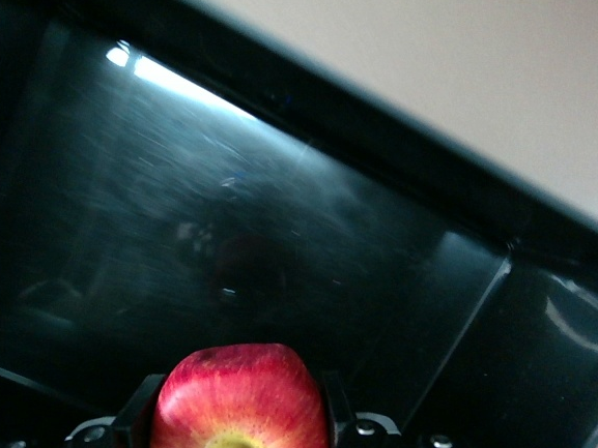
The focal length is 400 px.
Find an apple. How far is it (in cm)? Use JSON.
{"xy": [239, 417], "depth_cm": 12.4}
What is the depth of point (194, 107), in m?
0.227
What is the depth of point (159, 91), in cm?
22.5
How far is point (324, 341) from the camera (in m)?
0.260
